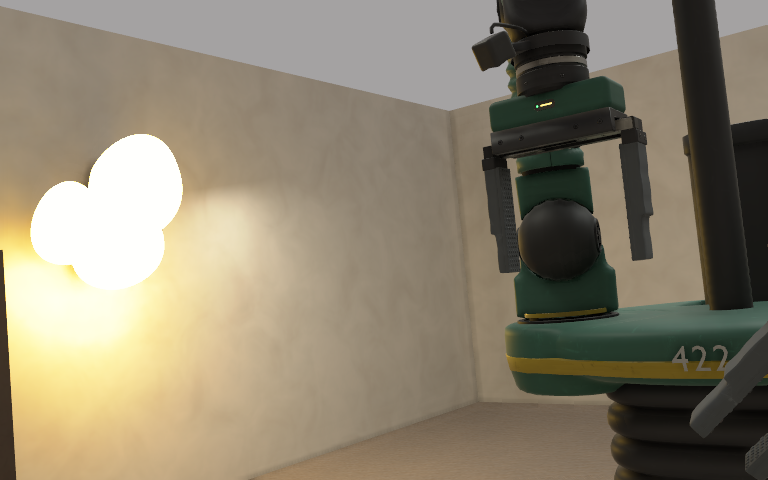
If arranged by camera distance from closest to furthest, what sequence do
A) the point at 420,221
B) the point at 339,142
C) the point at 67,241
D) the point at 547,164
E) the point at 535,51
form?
the point at 535,51
the point at 547,164
the point at 67,241
the point at 339,142
the point at 420,221

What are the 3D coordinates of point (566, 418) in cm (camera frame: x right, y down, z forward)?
(155.9, 152.5, 625.4)

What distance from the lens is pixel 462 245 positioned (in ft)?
25.063

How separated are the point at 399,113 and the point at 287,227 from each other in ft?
6.407

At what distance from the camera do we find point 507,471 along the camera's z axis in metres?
4.722

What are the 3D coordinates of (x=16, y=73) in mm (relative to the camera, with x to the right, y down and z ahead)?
(-2111, -956, 4205)

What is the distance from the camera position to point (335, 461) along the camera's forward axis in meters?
5.457

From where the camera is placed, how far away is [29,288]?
412.2 centimetres

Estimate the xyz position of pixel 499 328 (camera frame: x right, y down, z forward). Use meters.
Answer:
(1.163, 0.891, 7.375)

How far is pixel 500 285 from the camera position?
7365 mm

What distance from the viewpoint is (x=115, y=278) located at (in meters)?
3.974

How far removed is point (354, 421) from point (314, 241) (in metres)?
1.529

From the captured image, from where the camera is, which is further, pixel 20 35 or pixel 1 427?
pixel 20 35

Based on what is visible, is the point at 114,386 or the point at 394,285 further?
the point at 394,285

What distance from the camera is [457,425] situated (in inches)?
251.73

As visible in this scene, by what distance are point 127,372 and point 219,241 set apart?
3.702ft

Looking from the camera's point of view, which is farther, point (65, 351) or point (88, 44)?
point (88, 44)

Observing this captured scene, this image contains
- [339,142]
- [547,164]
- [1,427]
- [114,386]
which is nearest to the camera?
[547,164]

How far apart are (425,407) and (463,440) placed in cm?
109.0

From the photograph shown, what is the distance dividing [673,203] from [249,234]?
360.3cm

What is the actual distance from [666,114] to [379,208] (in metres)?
2.626

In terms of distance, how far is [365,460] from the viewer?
5.399 metres

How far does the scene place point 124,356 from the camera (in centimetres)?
452.5
